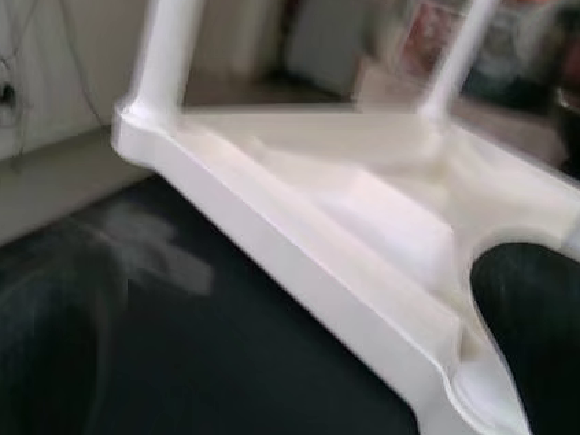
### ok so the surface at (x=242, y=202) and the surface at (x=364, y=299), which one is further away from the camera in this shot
The surface at (x=242, y=202).

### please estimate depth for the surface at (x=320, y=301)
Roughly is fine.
Approx. 31 centimeters.

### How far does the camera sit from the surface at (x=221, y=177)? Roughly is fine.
Approx. 35 centimeters.

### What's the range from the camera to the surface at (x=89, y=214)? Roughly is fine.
Approx. 35 centimeters.

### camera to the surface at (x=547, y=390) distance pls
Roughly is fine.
Approx. 8 centimeters.

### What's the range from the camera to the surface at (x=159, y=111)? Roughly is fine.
Approx. 39 centimeters.

